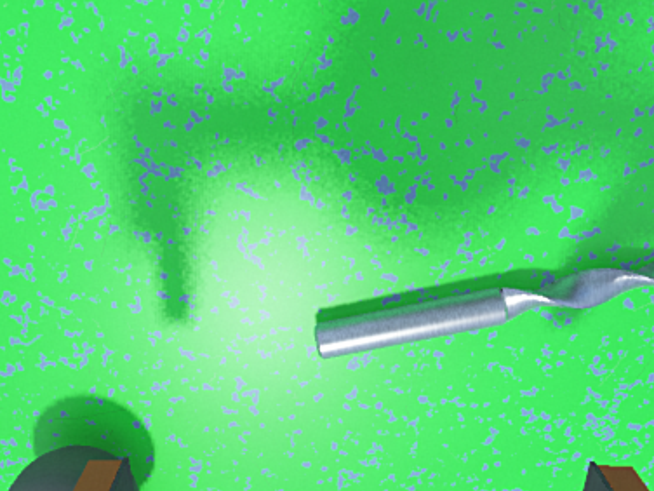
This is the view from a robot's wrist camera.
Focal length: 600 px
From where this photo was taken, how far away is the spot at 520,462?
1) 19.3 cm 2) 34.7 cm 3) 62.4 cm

1

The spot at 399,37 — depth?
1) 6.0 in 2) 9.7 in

1

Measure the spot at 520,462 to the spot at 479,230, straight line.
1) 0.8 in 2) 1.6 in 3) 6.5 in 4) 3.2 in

4

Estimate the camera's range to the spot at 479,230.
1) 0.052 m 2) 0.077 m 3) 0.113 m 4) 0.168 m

4

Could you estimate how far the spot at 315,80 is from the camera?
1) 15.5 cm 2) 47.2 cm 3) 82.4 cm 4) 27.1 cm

1

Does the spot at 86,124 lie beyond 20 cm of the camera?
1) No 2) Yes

1

